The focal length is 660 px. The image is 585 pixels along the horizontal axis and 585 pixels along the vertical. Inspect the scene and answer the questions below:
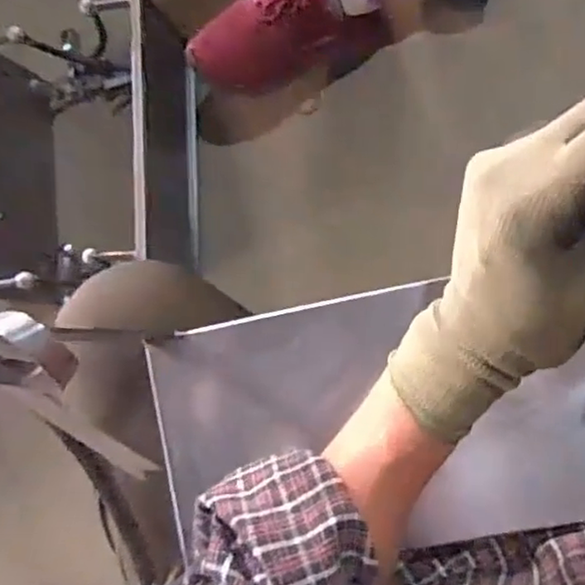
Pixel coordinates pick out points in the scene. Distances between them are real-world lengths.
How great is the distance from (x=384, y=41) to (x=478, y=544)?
0.639m

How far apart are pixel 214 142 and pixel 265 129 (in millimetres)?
78

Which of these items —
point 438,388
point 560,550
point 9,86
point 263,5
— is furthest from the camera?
point 9,86

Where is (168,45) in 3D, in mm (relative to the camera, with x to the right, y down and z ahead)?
(-155, -318, 886)

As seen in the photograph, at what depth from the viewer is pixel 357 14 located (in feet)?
2.558

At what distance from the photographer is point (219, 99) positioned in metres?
0.866

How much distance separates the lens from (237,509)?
0.308 m

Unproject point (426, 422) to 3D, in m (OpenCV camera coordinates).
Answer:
(0.060, 0.058, 0.287)

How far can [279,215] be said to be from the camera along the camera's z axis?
0.780 metres

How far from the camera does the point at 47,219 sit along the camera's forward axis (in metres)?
0.943

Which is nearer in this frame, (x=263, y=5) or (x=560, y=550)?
(x=560, y=550)

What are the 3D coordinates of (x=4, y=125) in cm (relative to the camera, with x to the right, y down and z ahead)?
(-35.5, -20.9, 89.2)

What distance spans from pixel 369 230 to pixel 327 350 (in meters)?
0.383

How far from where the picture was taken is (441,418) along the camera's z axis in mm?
287

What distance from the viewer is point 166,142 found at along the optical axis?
3.038 ft

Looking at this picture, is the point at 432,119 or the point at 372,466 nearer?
the point at 372,466

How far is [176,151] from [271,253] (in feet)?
0.873

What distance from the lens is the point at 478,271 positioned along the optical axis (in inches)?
10.15

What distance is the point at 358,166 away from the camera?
2.701 ft

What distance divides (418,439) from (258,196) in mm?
558

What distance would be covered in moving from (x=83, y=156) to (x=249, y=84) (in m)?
0.283

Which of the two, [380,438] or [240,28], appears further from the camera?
[240,28]

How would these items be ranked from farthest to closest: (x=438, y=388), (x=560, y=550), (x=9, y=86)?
1. (x=9, y=86)
2. (x=560, y=550)
3. (x=438, y=388)
